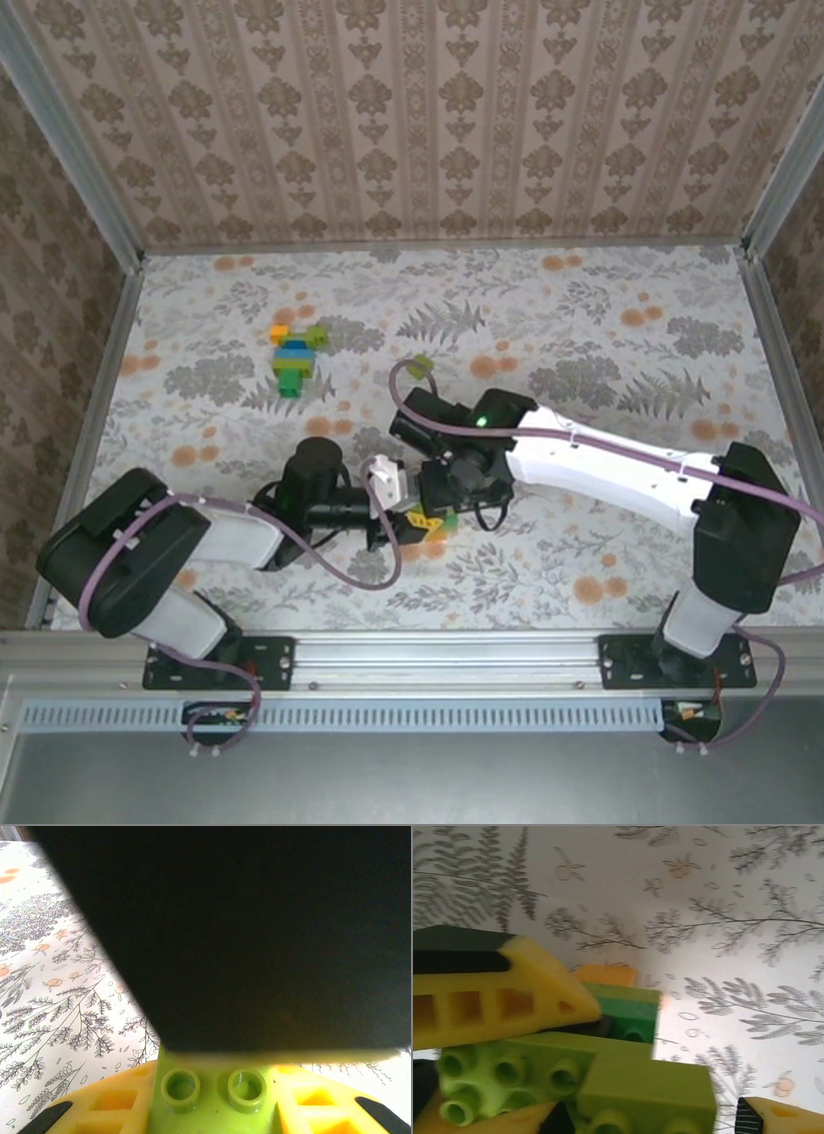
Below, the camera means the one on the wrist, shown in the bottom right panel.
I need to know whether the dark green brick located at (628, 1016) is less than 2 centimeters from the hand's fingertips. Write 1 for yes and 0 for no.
0
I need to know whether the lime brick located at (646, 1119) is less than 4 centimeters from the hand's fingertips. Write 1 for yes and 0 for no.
1
